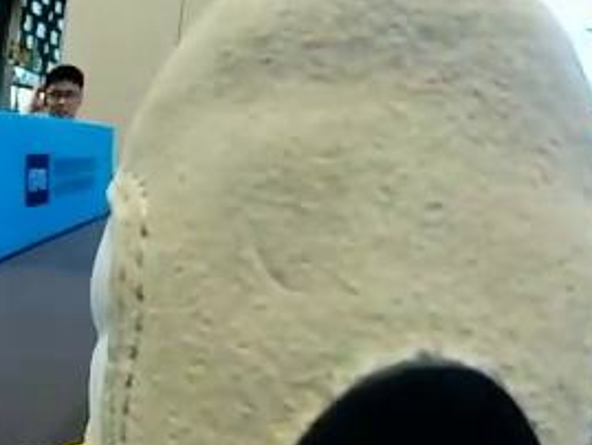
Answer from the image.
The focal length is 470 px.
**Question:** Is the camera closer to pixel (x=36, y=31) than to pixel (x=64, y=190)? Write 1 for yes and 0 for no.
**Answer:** 0

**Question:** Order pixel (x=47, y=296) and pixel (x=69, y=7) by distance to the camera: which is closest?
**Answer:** pixel (x=47, y=296)

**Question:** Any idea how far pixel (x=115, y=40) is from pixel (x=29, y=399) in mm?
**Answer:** 2626 mm

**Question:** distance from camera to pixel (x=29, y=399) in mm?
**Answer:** 165 mm

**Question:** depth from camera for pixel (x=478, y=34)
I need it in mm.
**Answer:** 44 mm

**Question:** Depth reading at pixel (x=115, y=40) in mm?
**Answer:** 2363 mm

